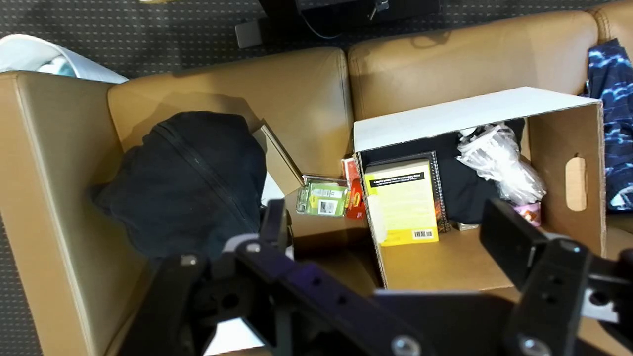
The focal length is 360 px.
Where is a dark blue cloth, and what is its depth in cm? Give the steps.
Position in the image: (615, 113)
Opposite edges: (607, 41), (607, 208)
Span in the image = 208 - 41 = 167 px
True span ≈ 39.6 cm
Depth = focal length × true span / span in the image = 360 × 39.6 / 167 = 85.4 cm
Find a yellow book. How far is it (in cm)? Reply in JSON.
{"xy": [403, 203], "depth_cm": 82.6}
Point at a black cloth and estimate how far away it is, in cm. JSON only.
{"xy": [462, 182], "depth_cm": 83.2}
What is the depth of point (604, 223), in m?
0.632
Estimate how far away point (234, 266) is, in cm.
11.4
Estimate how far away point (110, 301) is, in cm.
76.6
